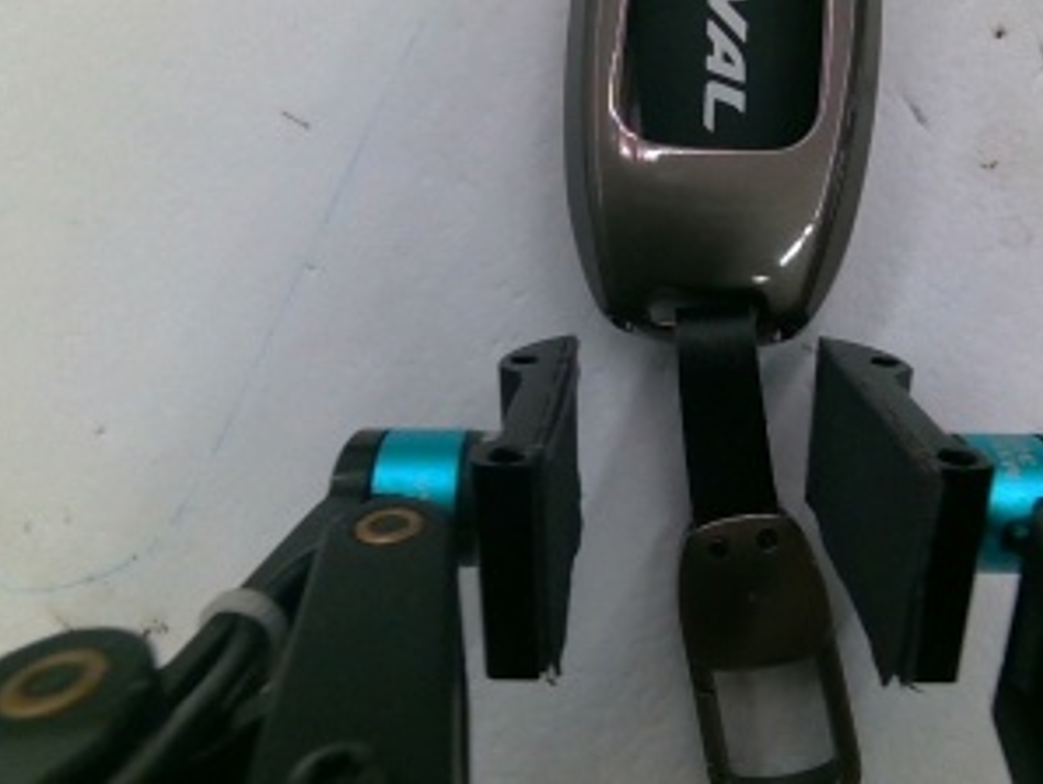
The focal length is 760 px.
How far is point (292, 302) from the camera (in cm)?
11.9
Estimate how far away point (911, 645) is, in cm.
7.3
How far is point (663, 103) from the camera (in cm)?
9.7
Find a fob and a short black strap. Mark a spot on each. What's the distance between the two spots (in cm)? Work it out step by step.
Fob: pixel (722, 40), depth ≈ 9.7 cm
Short black strap: pixel (729, 453), depth ≈ 8.9 cm
Offset in the image plane ≈ 5.2 cm
Depth offset = 9.7 - 8.9 = 0.8 cm
Total distance = √(offset in the image plane² + depth offset²) = √(5.2² + 0.8²) = 5.3 cm
